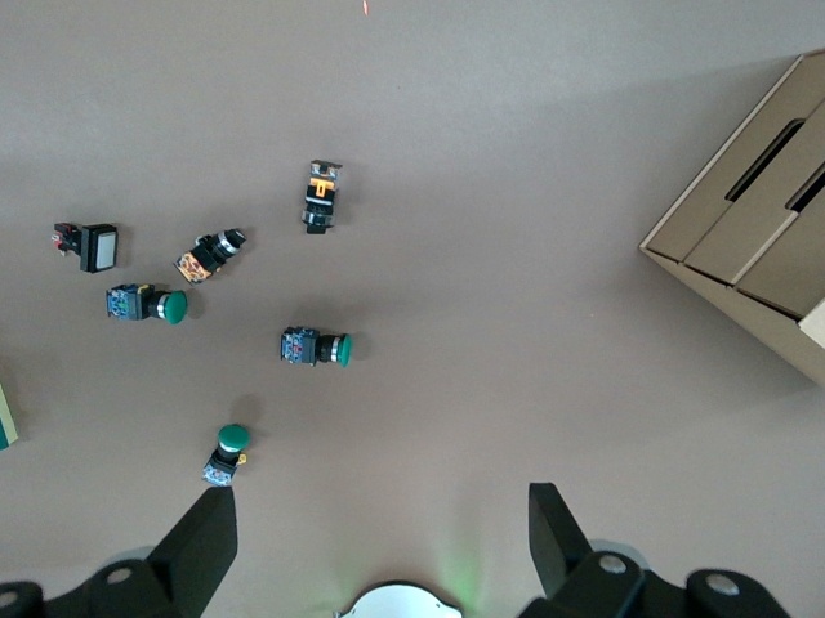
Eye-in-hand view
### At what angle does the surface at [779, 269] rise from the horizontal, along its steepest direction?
89 degrees

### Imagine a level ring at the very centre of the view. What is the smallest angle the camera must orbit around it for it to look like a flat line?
71 degrees

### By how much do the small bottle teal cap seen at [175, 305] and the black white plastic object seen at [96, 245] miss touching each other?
0.071 m

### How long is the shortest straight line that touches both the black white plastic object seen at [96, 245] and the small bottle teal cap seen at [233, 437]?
0.229 m

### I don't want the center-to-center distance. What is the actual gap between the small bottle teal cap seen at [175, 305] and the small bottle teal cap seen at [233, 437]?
0.148 m

